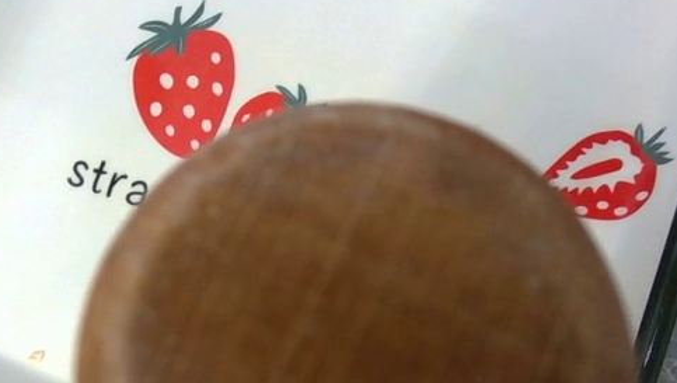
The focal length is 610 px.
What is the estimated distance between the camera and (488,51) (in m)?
0.221

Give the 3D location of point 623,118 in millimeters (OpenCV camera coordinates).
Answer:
(96, -24, 205)

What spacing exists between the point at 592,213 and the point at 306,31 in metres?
0.126

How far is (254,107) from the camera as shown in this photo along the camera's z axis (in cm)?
24.0

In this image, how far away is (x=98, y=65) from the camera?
26.4 cm

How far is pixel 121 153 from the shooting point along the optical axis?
25.1cm

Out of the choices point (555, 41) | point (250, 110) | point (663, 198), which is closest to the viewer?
point (663, 198)

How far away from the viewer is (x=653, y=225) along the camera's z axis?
0.195m

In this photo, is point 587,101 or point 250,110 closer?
point 587,101

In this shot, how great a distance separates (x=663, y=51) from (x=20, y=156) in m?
0.255

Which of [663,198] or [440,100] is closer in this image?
[663,198]

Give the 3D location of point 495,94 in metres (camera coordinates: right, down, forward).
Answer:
(0.056, -0.034, 0.217)

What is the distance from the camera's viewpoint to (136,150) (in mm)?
250

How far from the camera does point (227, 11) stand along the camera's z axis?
253 millimetres

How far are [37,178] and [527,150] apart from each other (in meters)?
0.200

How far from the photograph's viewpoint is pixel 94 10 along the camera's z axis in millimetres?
271

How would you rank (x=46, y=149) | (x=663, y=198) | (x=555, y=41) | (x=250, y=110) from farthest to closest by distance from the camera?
1. (x=46, y=149)
2. (x=250, y=110)
3. (x=555, y=41)
4. (x=663, y=198)

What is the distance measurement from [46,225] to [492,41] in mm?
192

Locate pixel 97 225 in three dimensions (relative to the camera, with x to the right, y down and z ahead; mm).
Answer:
(-98, 14, 247)

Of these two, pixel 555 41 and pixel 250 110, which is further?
pixel 250 110

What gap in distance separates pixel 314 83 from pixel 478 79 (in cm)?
6.1

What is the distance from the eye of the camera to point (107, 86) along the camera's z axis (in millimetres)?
260

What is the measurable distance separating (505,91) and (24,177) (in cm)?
20.0
